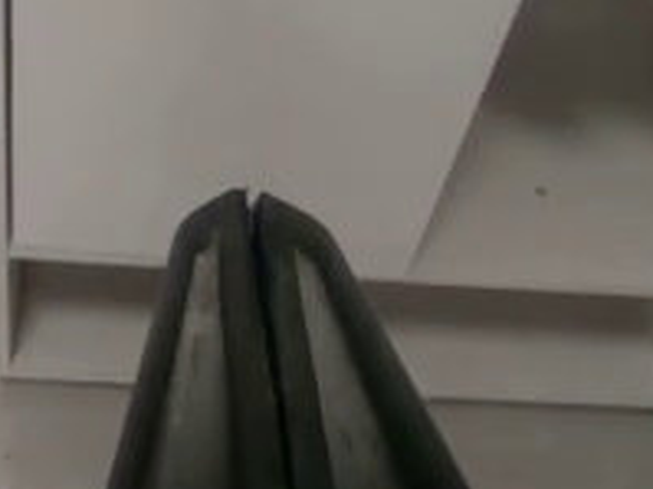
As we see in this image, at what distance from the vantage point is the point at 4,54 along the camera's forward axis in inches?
19.00

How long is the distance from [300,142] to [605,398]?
0.347m

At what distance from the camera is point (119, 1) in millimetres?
476

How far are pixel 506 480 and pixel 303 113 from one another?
0.316 m

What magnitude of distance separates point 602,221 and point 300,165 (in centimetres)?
25.2

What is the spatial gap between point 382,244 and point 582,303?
27.0 centimetres

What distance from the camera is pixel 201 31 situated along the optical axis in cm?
49.4

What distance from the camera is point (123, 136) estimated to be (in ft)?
1.746

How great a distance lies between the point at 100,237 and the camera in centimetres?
58.0

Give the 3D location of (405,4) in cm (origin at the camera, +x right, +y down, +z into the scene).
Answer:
(3.3, -10.8, 50.2)

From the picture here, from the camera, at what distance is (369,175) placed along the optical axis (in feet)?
1.895

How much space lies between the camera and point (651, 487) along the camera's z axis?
2.484 feet

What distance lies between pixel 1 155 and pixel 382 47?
193 mm

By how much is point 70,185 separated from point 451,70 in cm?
19.8

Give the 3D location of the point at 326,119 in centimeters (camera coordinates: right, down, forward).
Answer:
(-0.2, -6.2, 54.4)

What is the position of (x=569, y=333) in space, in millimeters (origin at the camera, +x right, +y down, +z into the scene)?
(170, 64, 813)

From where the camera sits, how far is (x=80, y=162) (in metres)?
0.541

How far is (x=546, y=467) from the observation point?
746mm
